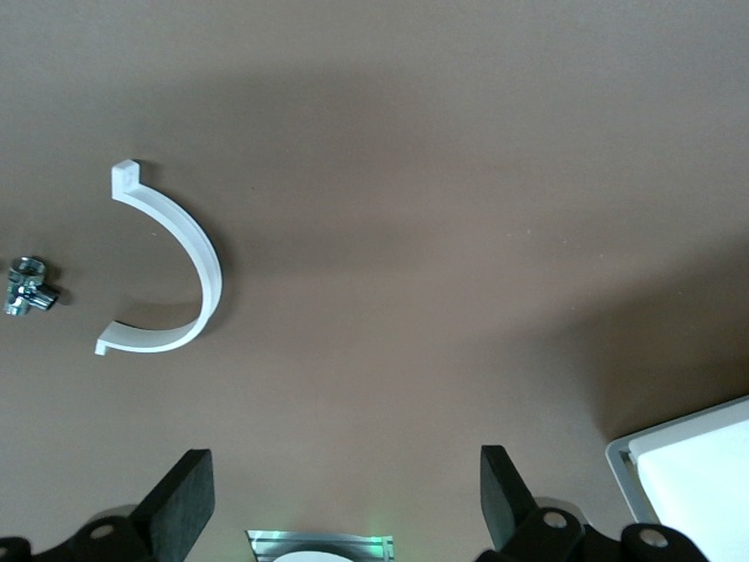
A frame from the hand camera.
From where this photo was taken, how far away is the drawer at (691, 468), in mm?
425 millimeters
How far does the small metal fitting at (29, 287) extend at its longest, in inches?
1.8 inches
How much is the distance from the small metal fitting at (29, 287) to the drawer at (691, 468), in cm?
63.1 centimeters
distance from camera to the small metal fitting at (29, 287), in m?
0.400 meters
